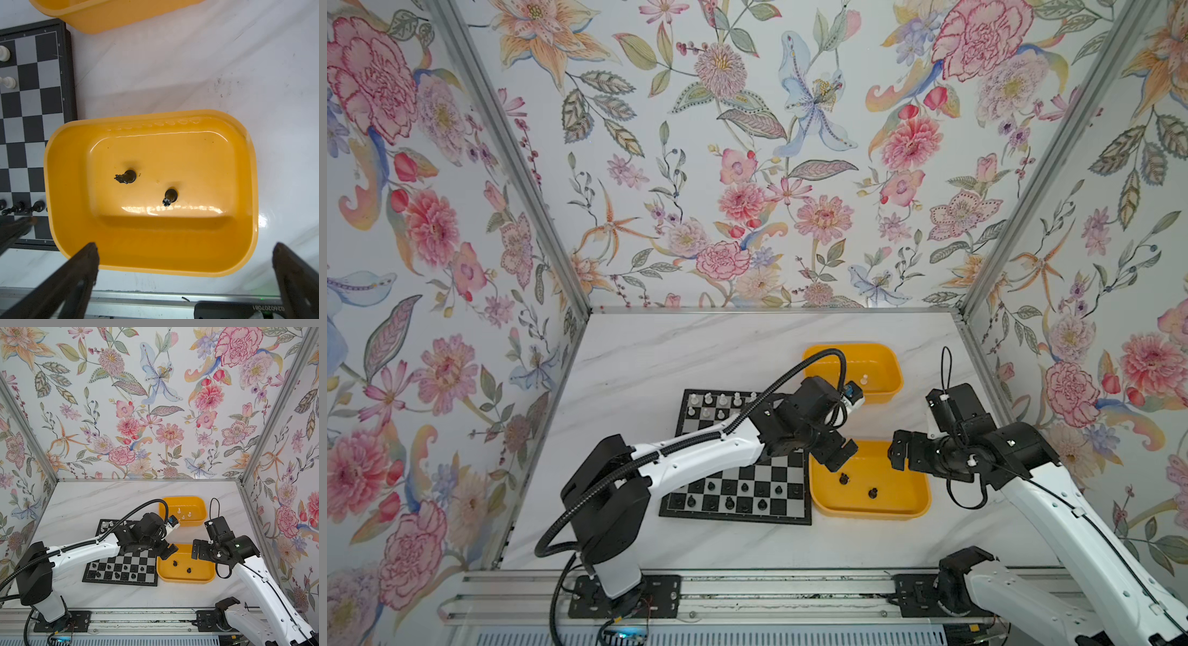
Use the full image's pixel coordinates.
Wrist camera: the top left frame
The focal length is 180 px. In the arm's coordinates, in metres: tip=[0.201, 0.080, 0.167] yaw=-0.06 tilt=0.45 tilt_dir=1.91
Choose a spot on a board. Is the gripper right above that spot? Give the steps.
Board: at (4, 154)
Spot straight below the gripper: (202, 183)
Offset right in the picture ≈ -0.308 m
Offset up in the picture ≈ 0.035 m
Picture right, in the arm's axes = (cos(yaw), sin(yaw)) = (cos(-0.06), sin(-0.06)) = (0.998, -0.060)
Picture up, in the arm's axes = (-sin(yaw), cos(yaw)) = (0.060, 0.998)
Move = offset right · picture right + offset up · picture up = -0.308 · (0.998, -0.060) + 0.035 · (0.060, 0.998) = (-0.305, 0.053) m
Target = tip + move = (0.201, 0.080) + (-0.305, 0.053) = (-0.104, 0.133) m
Length of the move = √((-0.305)² + 0.053²) = 0.310 m
Lined up (within 0.02 m)? 0.310 ≥ 0.02, so no
